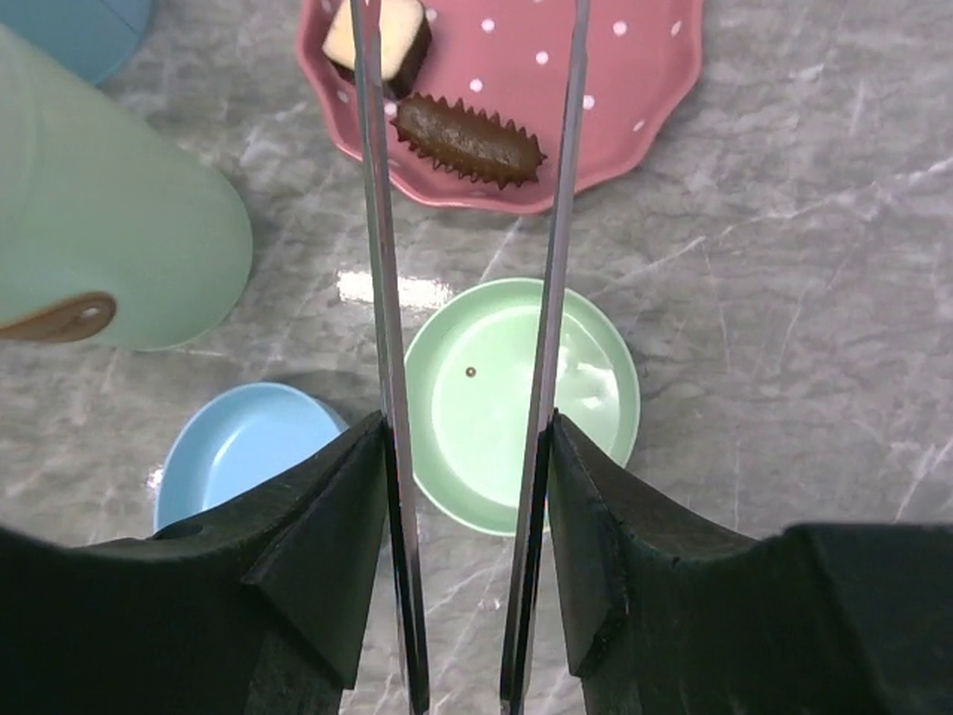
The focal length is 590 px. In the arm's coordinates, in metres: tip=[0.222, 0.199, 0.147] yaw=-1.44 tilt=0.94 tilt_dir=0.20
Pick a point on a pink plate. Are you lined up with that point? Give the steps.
Pink plate: at (498, 55)
Going straight down, the gripper lands at: (505, 408)
Gap right in the picture ≈ -0.004 m
Gap up in the picture ≈ 0.176 m
Picture right, in the arm's axes = (cos(yaw), sin(yaw)) = (cos(-1.44), sin(-1.44)) = (0.130, -0.991)
Picture up, in the arm's axes = (-sin(yaw), cos(yaw)) = (0.991, 0.130)
Move = gap right * picture right + gap up * picture up = -0.004 * (0.130, -0.991) + 0.176 * (0.991, 0.130) = (0.174, 0.027) m
Target = tip + move = (0.222, 0.199) + (0.174, 0.027) = (0.396, 0.226) m
Length of the move = sqrt(0.174^2 + 0.027^2) = 0.176 m
Lined up (within 0.02 m)? 0.176 >= 0.02, so no
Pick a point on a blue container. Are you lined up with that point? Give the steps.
Blue container: at (91, 36)
Going straight down, the gripper lands at: (505, 408)
Gap right in the picture ≈ -0.208 m
Gap up in the picture ≈ 0.185 m
Picture right, in the arm's axes = (cos(yaw), sin(yaw)) = (cos(-1.44), sin(-1.44)) = (0.130, -0.991)
Picture up, in the arm's axes = (-sin(yaw), cos(yaw)) = (0.991, 0.130)
Move = gap right * picture right + gap up * picture up = -0.208 * (0.130, -0.991) + 0.185 * (0.991, 0.130) = (0.156, 0.230) m
Target = tip + move = (0.222, 0.199) + (0.156, 0.230) = (0.378, 0.429) m
Length of the move = sqrt(0.156^2 + 0.230^2) = 0.278 m
Lined up (within 0.02 m)? 0.278 >= 0.02, so no
